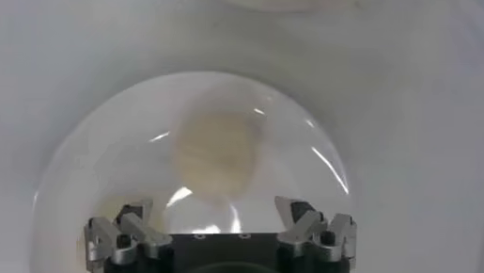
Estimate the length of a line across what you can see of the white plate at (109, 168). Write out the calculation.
Physical span ~ 29.3 cm
Edge pixels: (34, 219), (316, 123)
Span in pixels = sqrt((316 - 34)**2 + (219 - 123)**2) = 298 px
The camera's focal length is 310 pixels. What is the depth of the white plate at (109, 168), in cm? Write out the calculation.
Depth = focal length * physical span / span in pixels = 310 * 29.3 / 298 = 30.5 cm
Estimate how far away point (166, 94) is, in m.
0.292
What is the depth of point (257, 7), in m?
0.314
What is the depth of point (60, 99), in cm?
28.7
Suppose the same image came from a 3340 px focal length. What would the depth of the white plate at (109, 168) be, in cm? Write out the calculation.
Depth = focal length * physical span / span in pixels = 3340 * 29.3 / 298 = 328.4 cm
